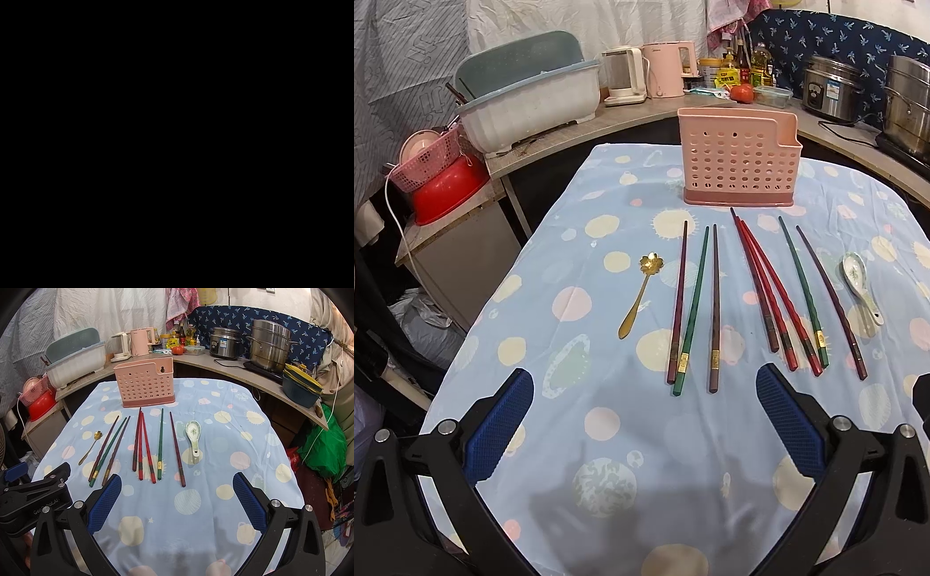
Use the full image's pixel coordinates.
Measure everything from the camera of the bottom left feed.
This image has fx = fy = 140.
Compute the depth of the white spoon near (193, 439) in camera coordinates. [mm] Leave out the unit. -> 325
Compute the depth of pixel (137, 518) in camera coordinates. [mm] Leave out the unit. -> 195
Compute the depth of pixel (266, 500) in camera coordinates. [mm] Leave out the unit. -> 68
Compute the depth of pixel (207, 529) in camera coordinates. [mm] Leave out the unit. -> 179
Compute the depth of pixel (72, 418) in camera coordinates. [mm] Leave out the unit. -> 418
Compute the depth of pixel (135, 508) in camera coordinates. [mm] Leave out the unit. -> 208
